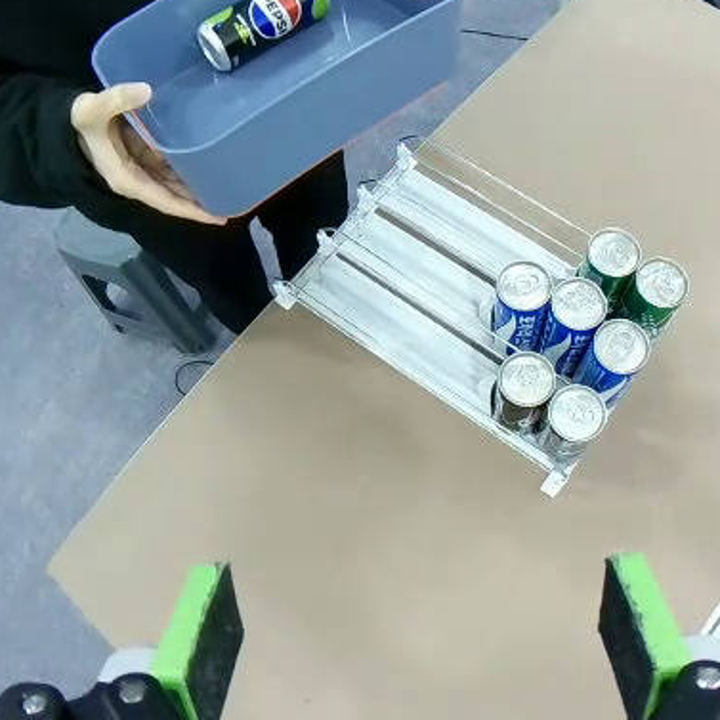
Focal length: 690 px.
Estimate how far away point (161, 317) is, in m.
1.536
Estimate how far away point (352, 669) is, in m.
0.640
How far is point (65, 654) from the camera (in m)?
1.463
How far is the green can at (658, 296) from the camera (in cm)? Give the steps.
Actual span ≈ 4.8 cm
Edges: (635, 280), (677, 310)
Apparent span = sqrt((677 - 635)^2 + (310 - 280)^2) = 52 px
Distance from the camera = focal length * actual span / apparent span = 690 * 4.8 / 52 = 63.7 cm
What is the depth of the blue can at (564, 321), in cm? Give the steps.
Actual span ≈ 4.6 cm
Edges: (548, 313), (592, 336)
Apparent span = sqrt((592 - 548)^2 + (336 - 313)^2) = 50 px
Distance from the camera = focal length * actual span / apparent span = 690 * 4.6 / 50 = 63.5 cm
